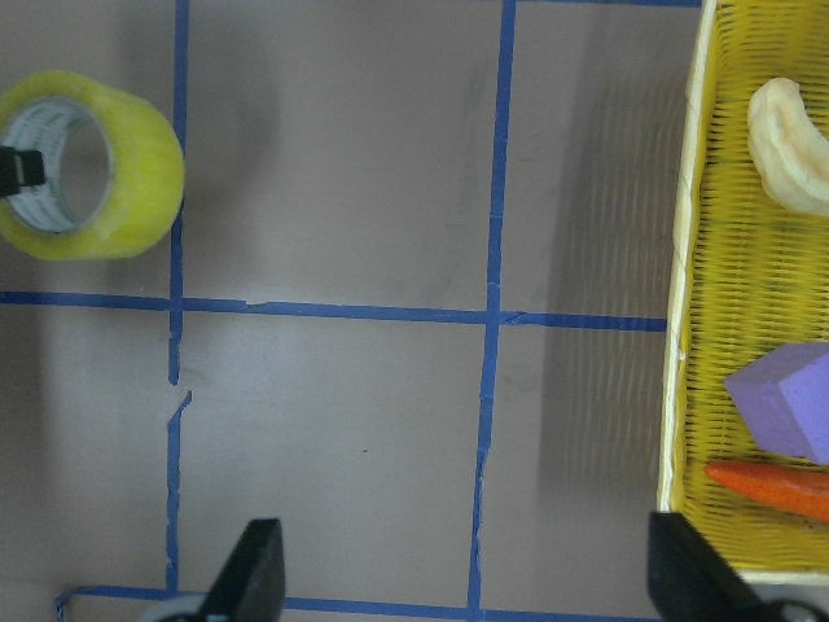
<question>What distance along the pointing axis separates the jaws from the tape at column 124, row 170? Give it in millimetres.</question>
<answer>210 mm</answer>
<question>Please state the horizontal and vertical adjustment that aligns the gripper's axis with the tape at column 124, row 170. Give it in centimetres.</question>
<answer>Left by 18.9 cm; up by 12.2 cm</answer>
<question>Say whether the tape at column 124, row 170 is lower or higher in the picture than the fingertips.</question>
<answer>Higher</answer>
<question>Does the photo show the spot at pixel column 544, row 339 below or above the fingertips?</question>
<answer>Above</answer>
